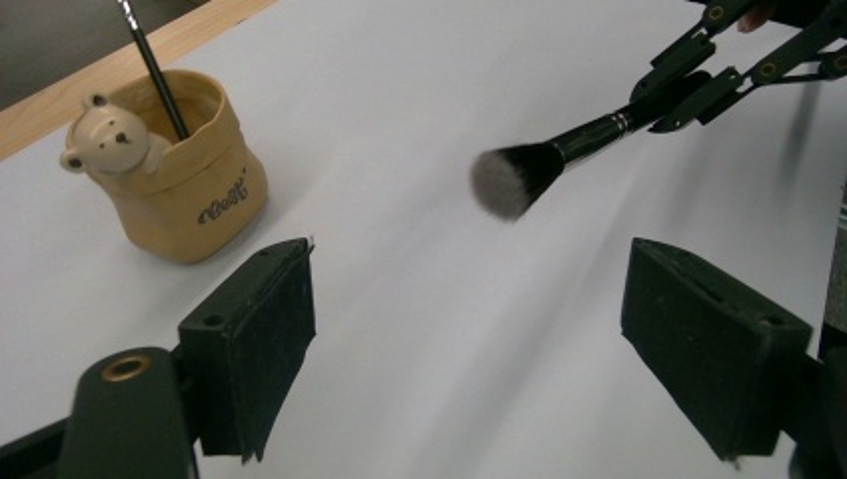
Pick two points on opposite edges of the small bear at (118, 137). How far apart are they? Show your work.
Actual size ≈ 2.7 cm
Edge pixels: (100, 169), (132, 114)
Size in pixels = √((132 - 100)² + (169 - 114)²) = 64 px
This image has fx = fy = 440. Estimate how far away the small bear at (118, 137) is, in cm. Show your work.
Depth = focal length × actual size / size in pixels = 440 × 2.7 / 64 = 18.6 cm
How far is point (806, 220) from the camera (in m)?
0.274
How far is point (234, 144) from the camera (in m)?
0.234
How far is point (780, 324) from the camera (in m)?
0.064
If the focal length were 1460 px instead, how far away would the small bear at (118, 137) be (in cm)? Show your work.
Depth = focal length × actual size / size in pixels = 1460 × 2.7 / 64 = 61.6 cm
